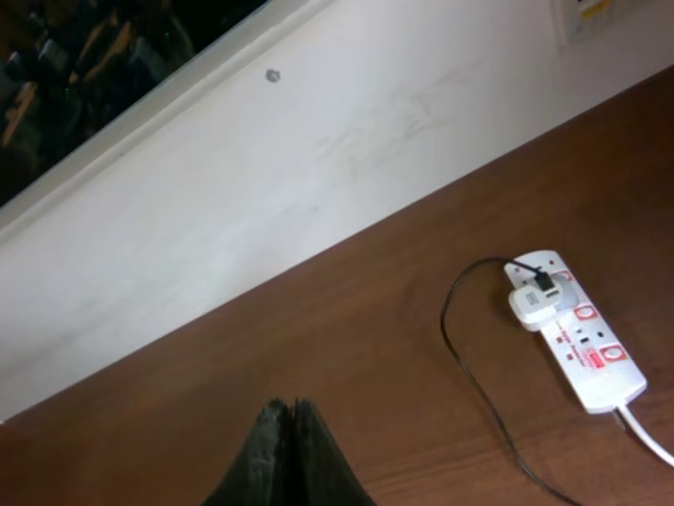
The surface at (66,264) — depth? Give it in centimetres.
73.0 centimetres
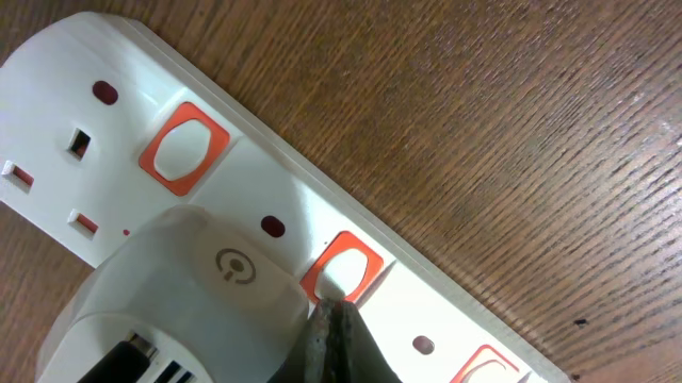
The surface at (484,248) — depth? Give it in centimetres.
11.4 centimetres
